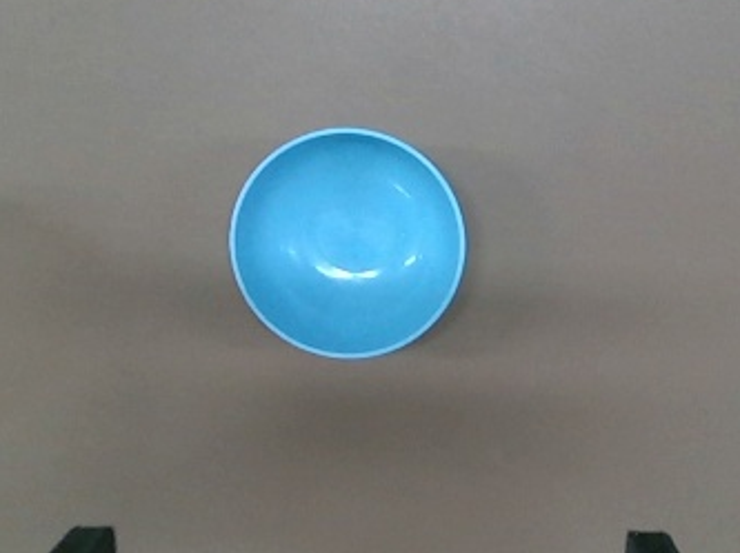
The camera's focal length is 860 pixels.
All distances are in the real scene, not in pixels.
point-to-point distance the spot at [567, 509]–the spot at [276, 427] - 20.1 centimeters.
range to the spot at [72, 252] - 56.2 centimeters.
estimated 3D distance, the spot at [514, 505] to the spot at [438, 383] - 9.9 centimeters.
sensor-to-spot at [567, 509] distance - 57.7 centimeters.
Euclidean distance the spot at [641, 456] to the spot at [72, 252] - 39.2 centimeters.
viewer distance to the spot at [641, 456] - 56.5 centimeters.
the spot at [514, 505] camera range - 57.9 centimeters.
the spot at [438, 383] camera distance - 56.4 centimeters.
